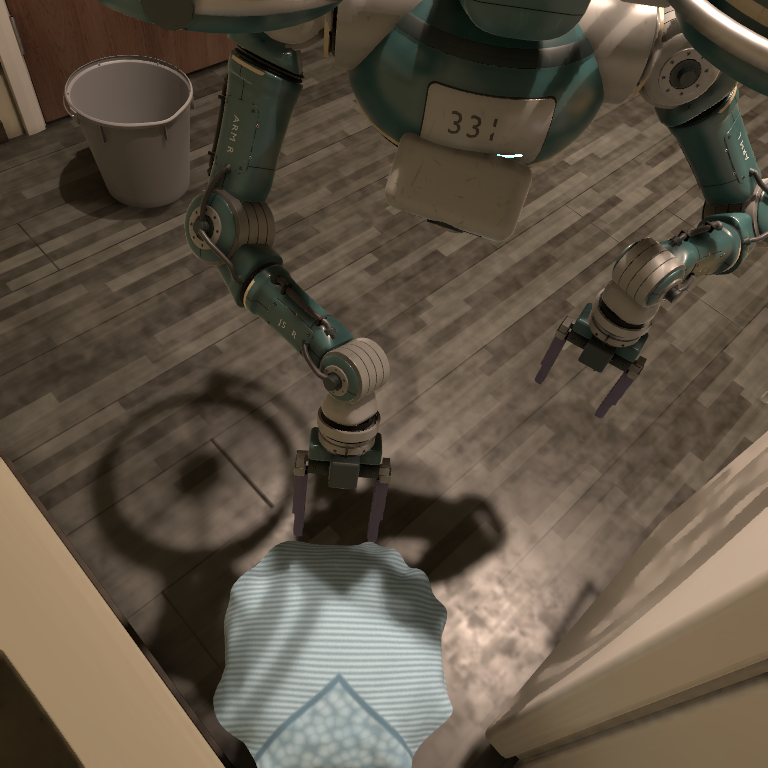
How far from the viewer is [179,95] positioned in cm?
162.8

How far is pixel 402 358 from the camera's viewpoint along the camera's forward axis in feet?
4.939

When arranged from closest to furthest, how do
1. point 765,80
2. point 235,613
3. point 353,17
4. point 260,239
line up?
point 765,80, point 353,17, point 260,239, point 235,613

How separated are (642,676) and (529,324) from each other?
1100 millimetres

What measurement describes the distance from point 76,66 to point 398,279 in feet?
3.425

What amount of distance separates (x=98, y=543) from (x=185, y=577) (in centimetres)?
17.0

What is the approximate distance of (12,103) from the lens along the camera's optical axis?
1.707 metres

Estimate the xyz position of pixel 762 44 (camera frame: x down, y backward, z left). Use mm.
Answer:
(-240, -468, -268)

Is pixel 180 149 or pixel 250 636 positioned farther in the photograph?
pixel 180 149

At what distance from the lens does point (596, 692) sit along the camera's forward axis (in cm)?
68.3

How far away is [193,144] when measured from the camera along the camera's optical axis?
1.843m

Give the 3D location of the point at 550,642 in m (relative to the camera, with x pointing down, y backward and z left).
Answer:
(0.462, -1.182, -0.298)

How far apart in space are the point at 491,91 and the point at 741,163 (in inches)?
13.39

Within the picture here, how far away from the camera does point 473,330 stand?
1.580 meters

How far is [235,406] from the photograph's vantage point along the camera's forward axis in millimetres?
1379

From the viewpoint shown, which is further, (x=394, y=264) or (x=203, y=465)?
(x=394, y=264)

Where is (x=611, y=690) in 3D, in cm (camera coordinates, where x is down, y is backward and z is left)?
(30.5, -65.7, -22.6)

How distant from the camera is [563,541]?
4.255ft

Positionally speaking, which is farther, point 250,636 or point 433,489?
point 433,489

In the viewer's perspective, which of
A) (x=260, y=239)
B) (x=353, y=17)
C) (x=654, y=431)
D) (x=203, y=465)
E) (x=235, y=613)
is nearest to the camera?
(x=353, y=17)

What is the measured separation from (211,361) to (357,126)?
3.137 feet

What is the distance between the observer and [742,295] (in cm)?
177.0

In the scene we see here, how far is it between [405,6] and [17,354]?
113.8 cm
